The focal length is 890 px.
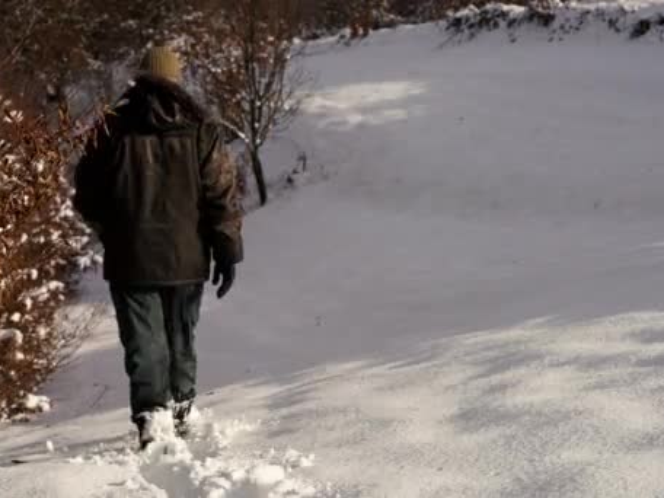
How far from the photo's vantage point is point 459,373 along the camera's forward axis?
13.1 ft

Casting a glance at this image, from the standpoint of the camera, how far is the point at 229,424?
3803 mm

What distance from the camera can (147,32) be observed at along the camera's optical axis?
19.4 m

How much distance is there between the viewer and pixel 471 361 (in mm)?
4205

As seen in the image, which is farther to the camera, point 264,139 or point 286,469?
point 264,139

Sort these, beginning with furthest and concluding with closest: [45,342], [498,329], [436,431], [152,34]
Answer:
[152,34]
[45,342]
[498,329]
[436,431]

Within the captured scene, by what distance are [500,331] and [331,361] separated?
4.49ft

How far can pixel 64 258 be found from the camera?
903 cm

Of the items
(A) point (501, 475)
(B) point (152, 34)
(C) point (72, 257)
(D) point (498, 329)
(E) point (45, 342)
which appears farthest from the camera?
(B) point (152, 34)

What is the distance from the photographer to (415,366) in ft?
14.6

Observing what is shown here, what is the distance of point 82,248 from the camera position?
9853 mm

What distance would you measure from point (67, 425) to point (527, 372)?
8.08 feet

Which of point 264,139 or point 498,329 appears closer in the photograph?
point 498,329

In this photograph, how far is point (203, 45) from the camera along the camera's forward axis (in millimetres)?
13362

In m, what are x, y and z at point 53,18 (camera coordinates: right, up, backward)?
(-5.25, 4.34, -16.57)

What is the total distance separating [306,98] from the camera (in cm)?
1420

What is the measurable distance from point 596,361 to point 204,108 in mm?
1956

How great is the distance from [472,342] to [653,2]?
433 inches

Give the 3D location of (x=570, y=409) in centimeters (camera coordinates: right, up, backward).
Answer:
(84, -57, -316)

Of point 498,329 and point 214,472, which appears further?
point 498,329

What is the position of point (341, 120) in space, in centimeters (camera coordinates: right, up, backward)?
(14, 196, -1349)

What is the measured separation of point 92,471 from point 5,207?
3.28ft

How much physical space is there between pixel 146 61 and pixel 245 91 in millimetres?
9172
